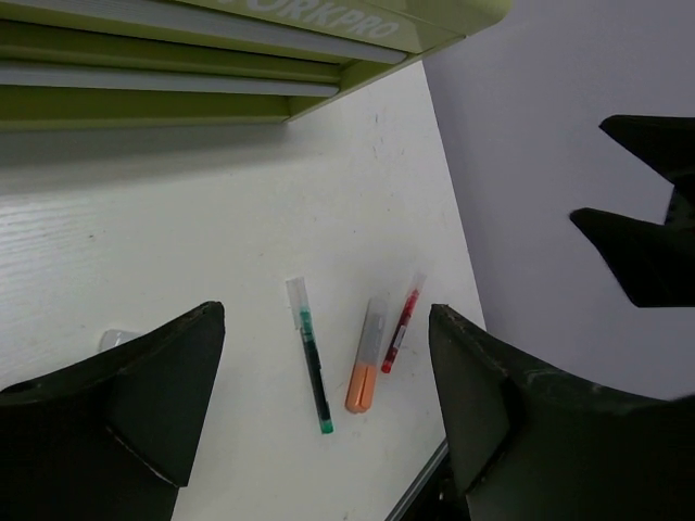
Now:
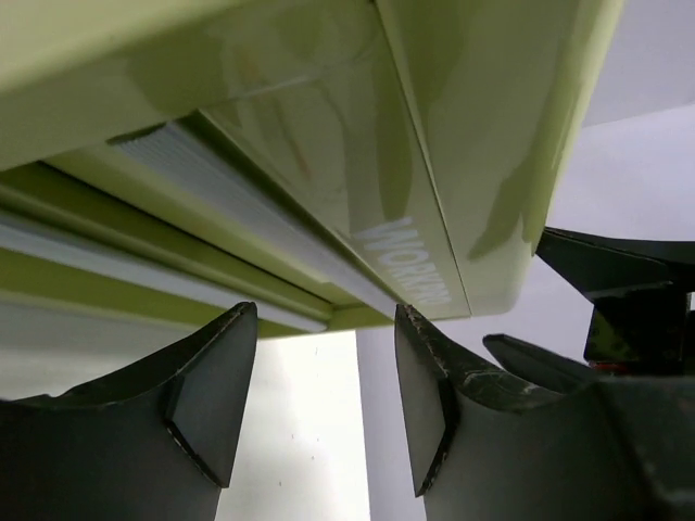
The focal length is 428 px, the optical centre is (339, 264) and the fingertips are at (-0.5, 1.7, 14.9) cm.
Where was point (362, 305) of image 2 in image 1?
[357, 60]
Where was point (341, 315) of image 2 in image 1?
[348, 74]
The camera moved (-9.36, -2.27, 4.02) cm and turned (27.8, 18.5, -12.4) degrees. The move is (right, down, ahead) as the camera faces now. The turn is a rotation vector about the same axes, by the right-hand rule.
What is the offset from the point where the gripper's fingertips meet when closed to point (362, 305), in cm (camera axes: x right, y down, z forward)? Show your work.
In image 1: (357, 60)
Lens distortion: small
Corrected for the turn = (357, 60) rotated by (-27.8, -18.5, 12.4) degrees = (238, 272)
Parallax in x = 238 - 362 = -124 px
Pixels from centre = 238 - 339 = -101 px
Depth = (focal length * move right - pixels from centre * move ahead) / parallax = (428 * (-9.36) - (-101) * 4.02) / (-124) = (-4006.08 - (-406.02)) / (-124) = -3600.06 / (-124) = 29.0 cm
Right of the camera = (x - centre x) * depth / focal length = (362 - 339) * 29.0 / 428 = 1.6 cm
Down from the camera = (y - centre y) * depth / focal length = (305 - 264) * 29.0 / 428 = 2.8 cm
Offset = (right, down, depth) - fingertips = (1.6, 2.8, 29.0) - (-0.5, 1.7, 14.9) = (2.1, 1.1, 14.1) cm
Between the fingers? no
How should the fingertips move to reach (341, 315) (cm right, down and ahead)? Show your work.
In image 1: (348, 74)
Lens distortion: small
Corrected for the turn = (348, 74) rotated by (-27.8, -18.5, 12.4) degrees = (227, 282)
Parallax in x = 227 - 341 = -114 px
Pixels from centre = 227 - 339 = -112 px
Depth = (focal length * move right - pixels from centre * move ahead) / parallax = (428 * (-9.36) - (-112) * 4.02) / (-114) = (-4006.08 - (-450.24)) / (-114) = -3555.84 / (-114) = 31.2 cm
Right of the camera = (x - centre x) * depth / focal length = (341 - 339) * 31.2 / 428 = 0.1 cm
Down from the camera = (y - centre y) * depth / focal length = (315 - 264) * 31.2 / 428 = 3.7 cm
Offset = (right, down, depth) - fingertips = (0.1, 3.7, 31.2) - (-0.5, 1.7, 14.9) = (0.6, 2.0, 16.3) cm
Between the fingers? no
